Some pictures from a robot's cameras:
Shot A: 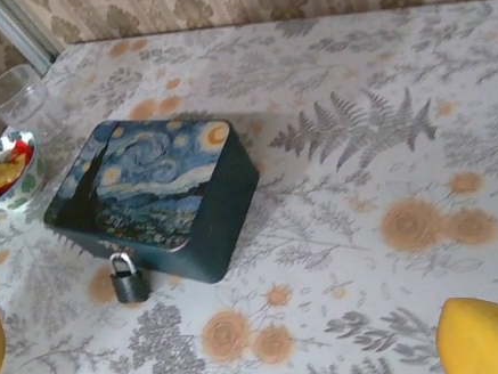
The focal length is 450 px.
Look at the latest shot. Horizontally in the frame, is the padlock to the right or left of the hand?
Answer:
left
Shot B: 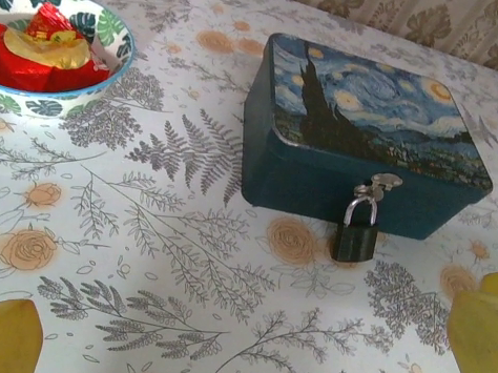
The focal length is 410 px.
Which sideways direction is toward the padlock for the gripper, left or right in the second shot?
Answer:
right
